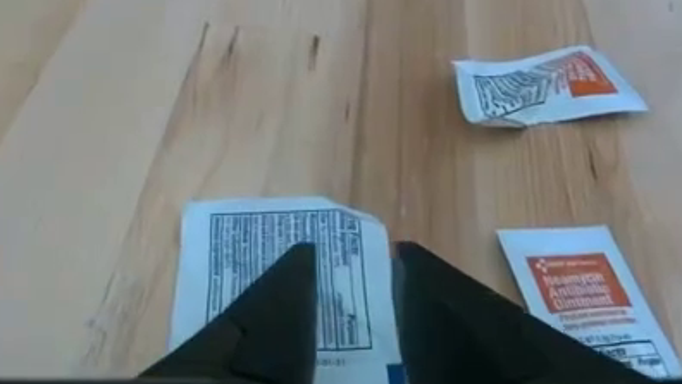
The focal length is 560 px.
Q: If the image were rotated 180 degrees, which side of the white packet at [343, 281] would the orange-printed packet at [574, 291] be on, right or left?
A: left
Q: Suppose a toss meant for the orange-printed packet at [574, 291] hit the white packet at [343, 281] instead. Did it go wide to the right or left of the target, as seen by the camera?
A: left
